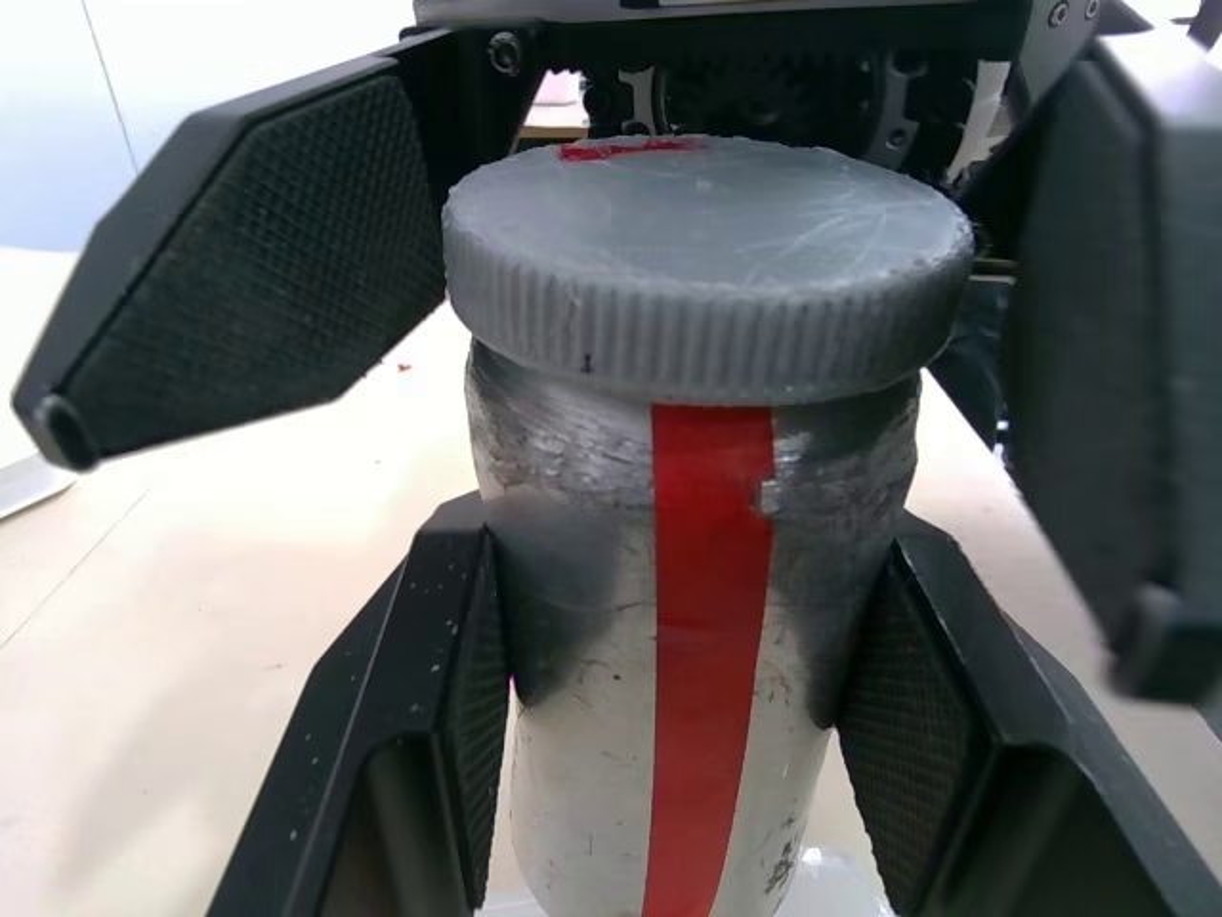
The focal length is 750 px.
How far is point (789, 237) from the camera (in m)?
0.061
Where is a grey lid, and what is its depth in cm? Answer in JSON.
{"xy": [701, 268], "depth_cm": 5.6}
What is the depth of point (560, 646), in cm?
7.3
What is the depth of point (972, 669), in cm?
6.0
